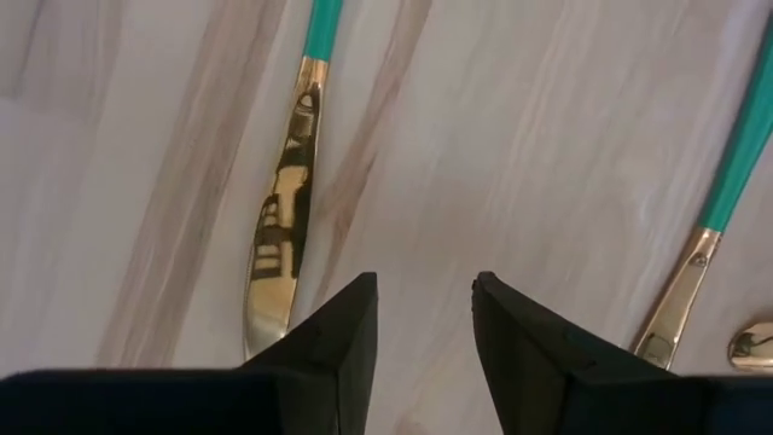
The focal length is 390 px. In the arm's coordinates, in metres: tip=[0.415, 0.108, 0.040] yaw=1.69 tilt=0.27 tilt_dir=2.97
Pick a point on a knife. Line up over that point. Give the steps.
Knife: at (280, 224)
Where the gripper would land: (405, 255)
Error right in the image ≈ -0.048 m
Error up in the image ≈ 0.014 m
Image right, in the arm's axes = (cos(yaw), sin(yaw)) = (cos(1.69), sin(1.69)) = (-0.119, 0.993)
Image up, in the arm's axes = (-sin(yaw), cos(yaw)) = (-0.993, -0.119)
Move = error right · image right + error up · image up = -0.048 · (-0.119, 0.993) + 0.014 · (-0.993, -0.119) = (-0.008, -0.049) m
Goal = tip + move = (0.415, 0.108) + (-0.008, -0.049) = (0.407, 0.059) m
Distance to move = √((-0.008)² + (-0.049)²) = 0.050 m
Lined up before moving (within 0.02 m)? 0.050 ≥ 0.02, so no
